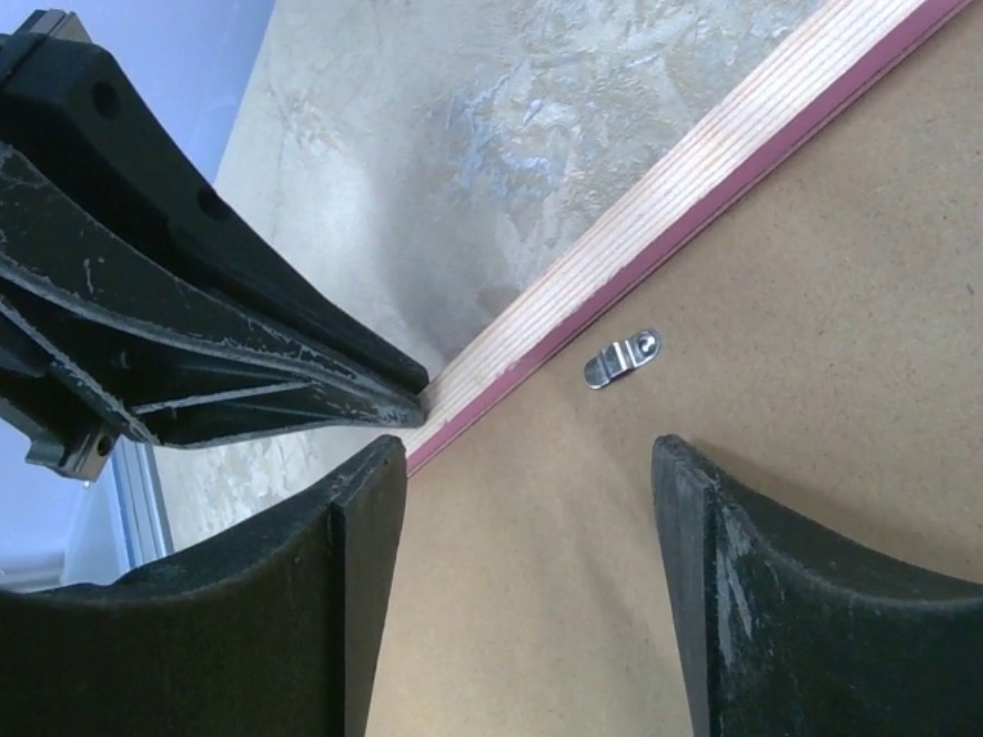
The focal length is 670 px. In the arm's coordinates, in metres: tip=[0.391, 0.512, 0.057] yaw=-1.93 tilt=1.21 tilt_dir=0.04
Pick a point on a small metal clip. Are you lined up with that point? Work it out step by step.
Small metal clip: pixel (630, 353)
Going straight down, the gripper lands at: (610, 450)
Error right in the image ≈ 0.009 m
Error up in the image ≈ 0.022 m
Image right, in the arm's axes = (cos(yaw), sin(yaw)) = (cos(-1.93), sin(-1.93)) = (-0.352, -0.936)
Image up, in the arm's axes = (-sin(yaw), cos(yaw)) = (0.936, -0.352)
Move = error right * image right + error up * image up = 0.009 * (-0.352, -0.936) + 0.022 * (0.936, -0.352) = (0.017, -0.016) m
Target = tip + move = (0.391, 0.512) + (0.017, -0.016) = (0.408, 0.496) m
Length of the move = sqrt(0.017^2 + (-0.016)^2) = 0.023 m
Lined up (within 0.02 m)? 0.023 >= 0.02, so no
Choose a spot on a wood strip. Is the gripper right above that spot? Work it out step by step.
Wood strip: pixel (860, 34)
Going straight down, the gripper lands at: (610, 450)
Error right in the image ≈ 0.070 m
Error up in the image ≈ 0.074 m
Image right, in the arm's axes = (cos(yaw), sin(yaw)) = (cos(-1.93), sin(-1.93)) = (-0.352, -0.936)
Image up, in the arm's axes = (-sin(yaw), cos(yaw)) = (0.936, -0.352)
Move = error right * image right + error up * image up = 0.070 * (-0.352, -0.936) + 0.074 * (0.936, -0.352) = (0.045, -0.092) m
Target = tip + move = (0.391, 0.512) + (0.045, -0.092) = (0.436, 0.420) m
Length of the move = sqrt(0.045^2 + (-0.092)^2) = 0.102 m
Lined up (within 0.02 m)? 0.102 >= 0.02, so no
